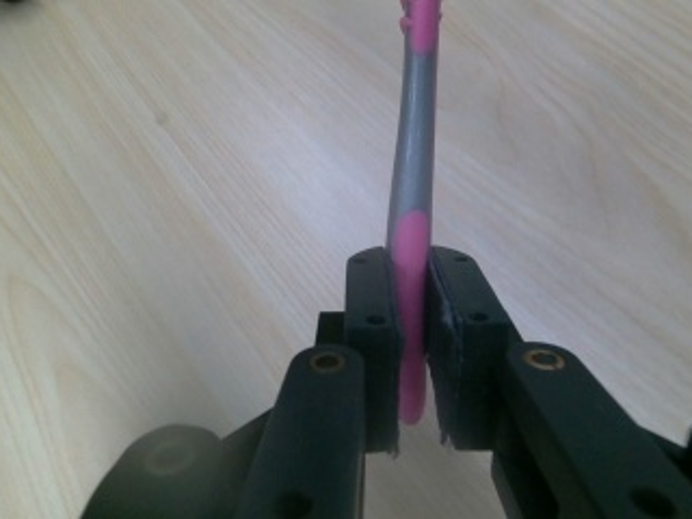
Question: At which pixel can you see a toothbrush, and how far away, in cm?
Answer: <409, 260>, 9.5 cm

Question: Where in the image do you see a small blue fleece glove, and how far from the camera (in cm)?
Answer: not in frame

